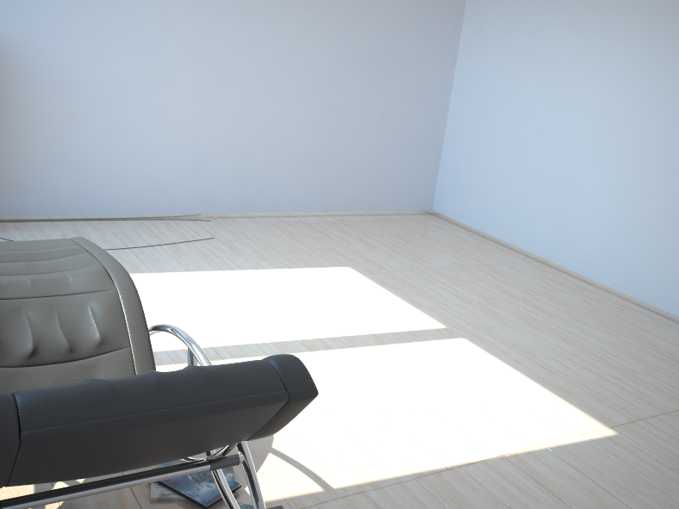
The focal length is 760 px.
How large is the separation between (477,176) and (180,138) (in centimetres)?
285

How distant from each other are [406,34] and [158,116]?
8.15ft

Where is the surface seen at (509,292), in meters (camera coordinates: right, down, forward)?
(1.29, 0.29, 5.76)

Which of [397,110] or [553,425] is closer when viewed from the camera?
[553,425]

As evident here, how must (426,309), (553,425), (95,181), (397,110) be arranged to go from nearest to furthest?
(553,425), (426,309), (95,181), (397,110)

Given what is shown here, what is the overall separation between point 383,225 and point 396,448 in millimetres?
4048

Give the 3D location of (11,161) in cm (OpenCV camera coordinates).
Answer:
(-243, -69, 579)

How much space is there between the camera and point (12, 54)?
5.56 metres

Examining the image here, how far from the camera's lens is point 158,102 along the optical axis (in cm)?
619

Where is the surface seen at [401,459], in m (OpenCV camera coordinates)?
(0.27, 0.88, 3.31)

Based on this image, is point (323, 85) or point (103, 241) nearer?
point (103, 241)

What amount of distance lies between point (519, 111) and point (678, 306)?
2.30m

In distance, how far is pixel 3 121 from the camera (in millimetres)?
5673

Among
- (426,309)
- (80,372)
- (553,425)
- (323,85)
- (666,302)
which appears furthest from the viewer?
(323,85)

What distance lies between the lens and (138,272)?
17.0ft

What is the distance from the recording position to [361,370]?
4115 millimetres

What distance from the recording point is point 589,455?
3.53 metres

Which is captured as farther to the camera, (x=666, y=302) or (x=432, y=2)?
(x=432, y=2)

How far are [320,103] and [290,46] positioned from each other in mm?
588

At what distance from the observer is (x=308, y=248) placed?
621cm

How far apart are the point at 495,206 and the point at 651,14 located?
2253 mm

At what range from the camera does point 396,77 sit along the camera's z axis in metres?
7.26

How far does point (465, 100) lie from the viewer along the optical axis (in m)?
7.47
